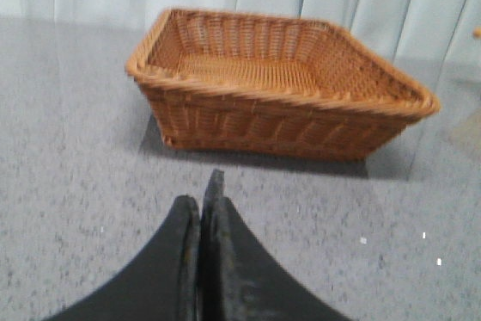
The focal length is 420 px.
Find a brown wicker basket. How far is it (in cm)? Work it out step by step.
Pixel: (275, 89)
Edges: (128, 75), (436, 97)
Apparent span = √((436 - 128)² + (97 - 75)²) = 309 px
Actual span ≈ 23.3 cm
Depth = focal length · actual span / apparent span = 420 · 23.3 / 309 = 31.7 cm
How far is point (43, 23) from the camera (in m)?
0.722
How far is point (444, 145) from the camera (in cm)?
41.4
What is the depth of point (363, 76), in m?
0.430
